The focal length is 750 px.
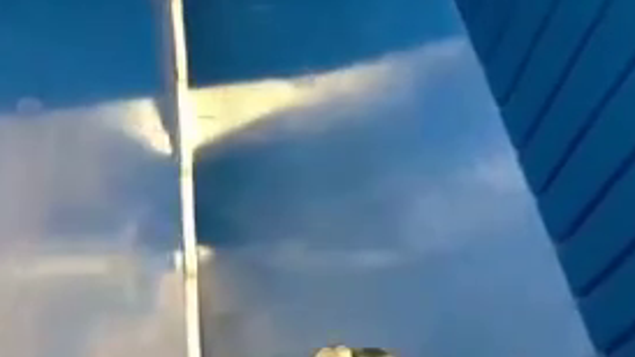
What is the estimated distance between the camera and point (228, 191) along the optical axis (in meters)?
0.273

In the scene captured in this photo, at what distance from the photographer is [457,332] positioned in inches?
10.05

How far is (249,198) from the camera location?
0.273m

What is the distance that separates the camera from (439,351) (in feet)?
0.825
